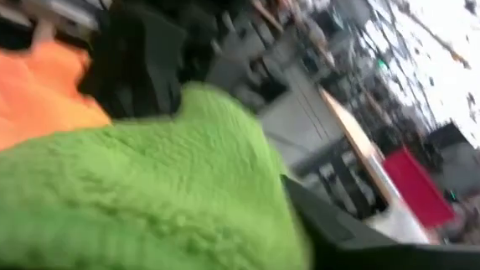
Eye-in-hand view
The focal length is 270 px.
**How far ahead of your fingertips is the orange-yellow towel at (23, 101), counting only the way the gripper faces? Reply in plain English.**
Looking down the gripper's axis, the fingertips are behind the orange-yellow towel by 20.3 centimetres.

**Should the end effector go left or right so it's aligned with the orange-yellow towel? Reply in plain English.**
To reach the orange-yellow towel, the hand has to go left.

